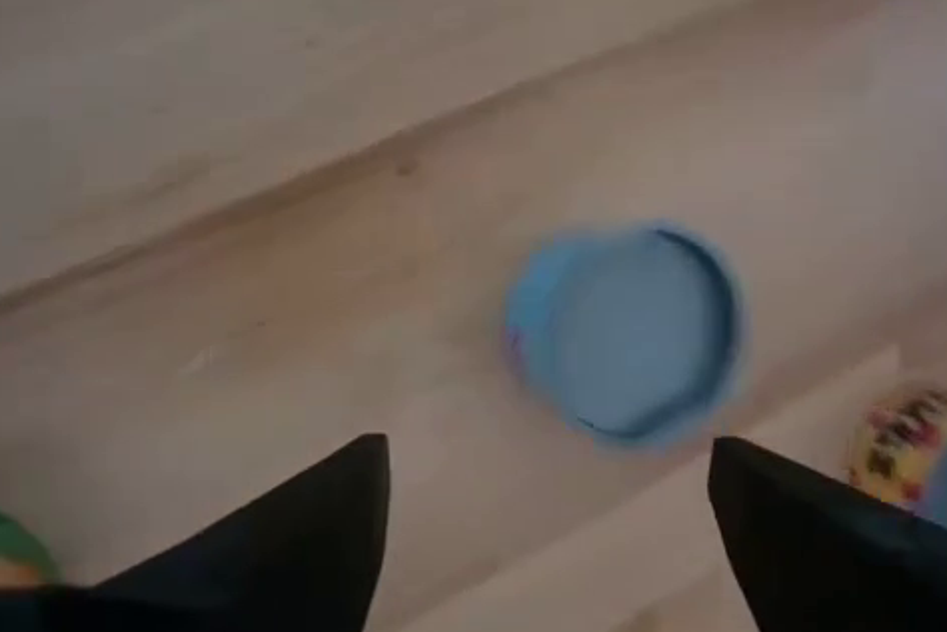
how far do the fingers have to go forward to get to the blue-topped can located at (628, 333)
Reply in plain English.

The along-axis distance from the fingertips to the blue-topped can located at (628, 333) works out to 11.1 cm.

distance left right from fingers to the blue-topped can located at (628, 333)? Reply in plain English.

Relative to the jaws, the side-to-side position of the blue-topped can located at (628, 333) is 3.2 cm right.

